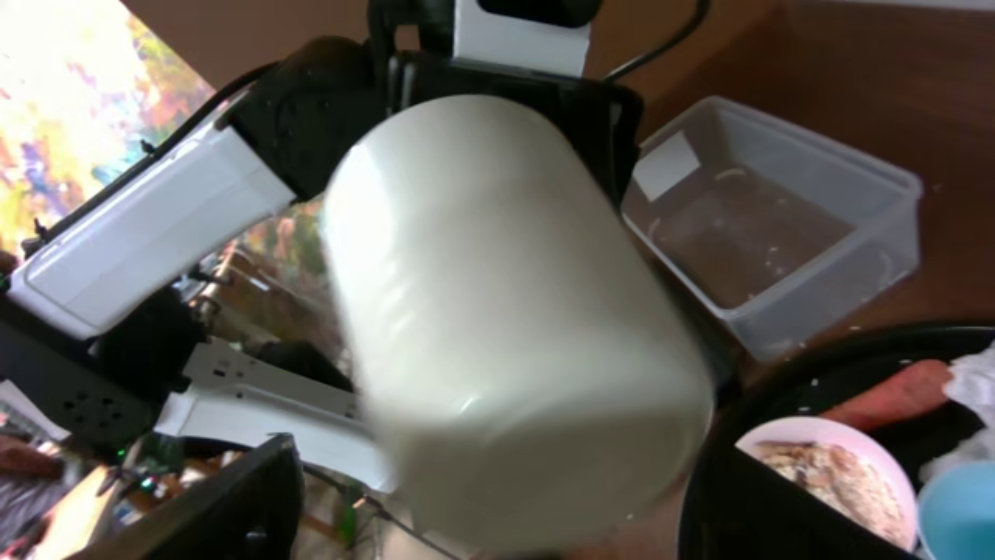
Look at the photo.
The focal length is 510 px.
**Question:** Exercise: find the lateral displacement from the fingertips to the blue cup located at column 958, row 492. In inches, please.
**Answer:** Right 10.0 in

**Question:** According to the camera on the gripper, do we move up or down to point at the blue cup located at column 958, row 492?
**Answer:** Down

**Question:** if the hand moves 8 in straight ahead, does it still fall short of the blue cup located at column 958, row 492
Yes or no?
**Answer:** No

